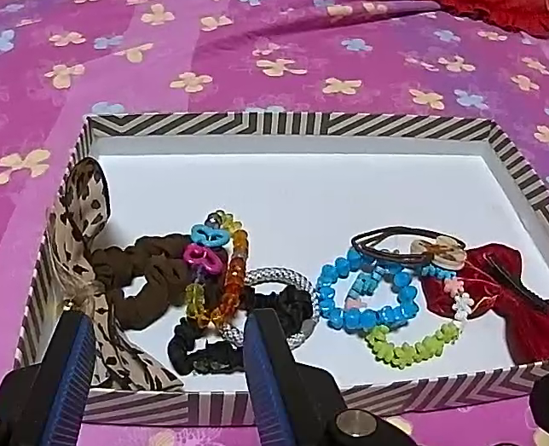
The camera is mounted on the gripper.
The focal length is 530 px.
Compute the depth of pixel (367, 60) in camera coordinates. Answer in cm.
approximately 55.8cm
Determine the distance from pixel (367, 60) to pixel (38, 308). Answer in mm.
approximately 446mm
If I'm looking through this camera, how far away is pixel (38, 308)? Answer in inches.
approximately 9.5in
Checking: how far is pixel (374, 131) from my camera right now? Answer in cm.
approximately 39.9cm
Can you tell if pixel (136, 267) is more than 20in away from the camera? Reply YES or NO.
NO
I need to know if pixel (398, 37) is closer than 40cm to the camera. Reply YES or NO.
NO
